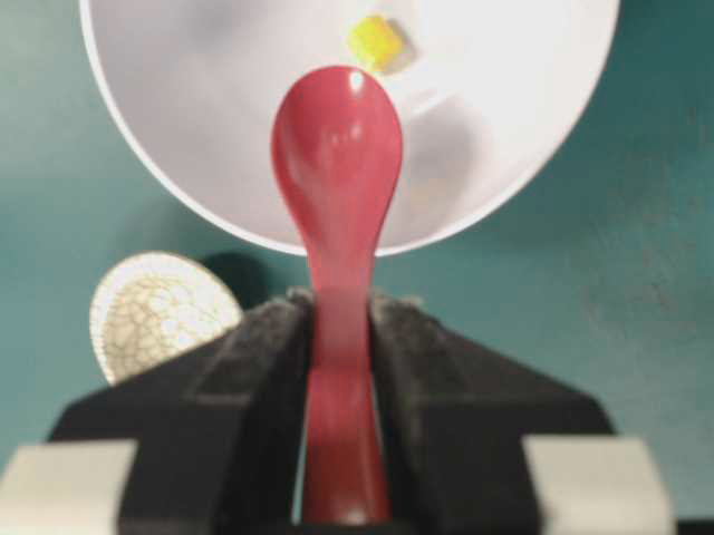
- Tell me the distance from the viewpoint to pixel (432, 220).
- 21.2 cm
- Which is closer: pixel (109, 377), pixel (19, 414)?
- pixel (109, 377)
- Estimate how far pixel (19, 414) lies from pixel (109, 377) in the physical scene.
- 7.7 cm
- Pixel (415, 258) — depth?
- 28.0 cm
- Depth of pixel (331, 421) from the viewer?
- 14.7 cm
